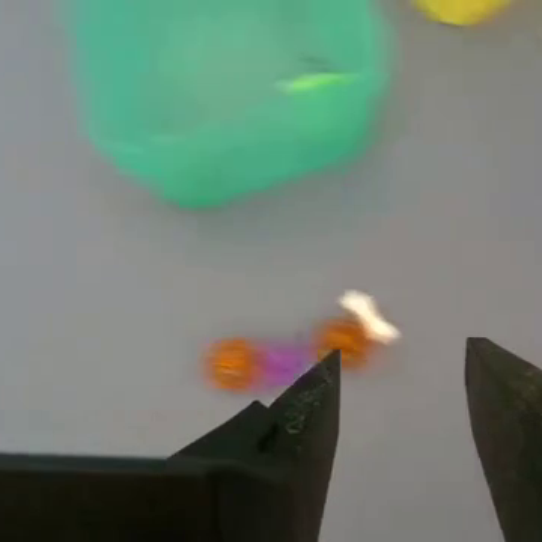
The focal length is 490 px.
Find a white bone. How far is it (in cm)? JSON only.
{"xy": [357, 301], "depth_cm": 22.9}
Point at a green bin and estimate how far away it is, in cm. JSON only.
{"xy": [232, 85], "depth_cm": 27.5}
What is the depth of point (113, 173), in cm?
25.9
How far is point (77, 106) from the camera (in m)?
0.275
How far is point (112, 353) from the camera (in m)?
0.225
